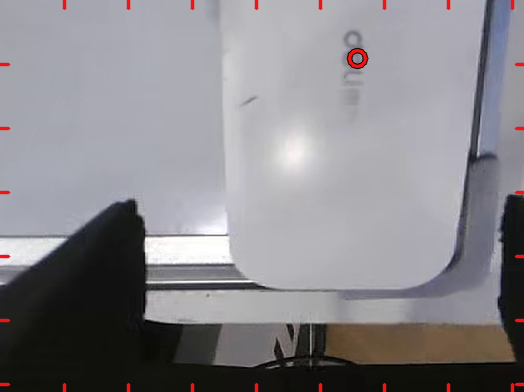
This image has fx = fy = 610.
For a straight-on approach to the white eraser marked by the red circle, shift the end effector zero inches to the right and one inch up.
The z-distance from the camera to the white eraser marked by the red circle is six inches.
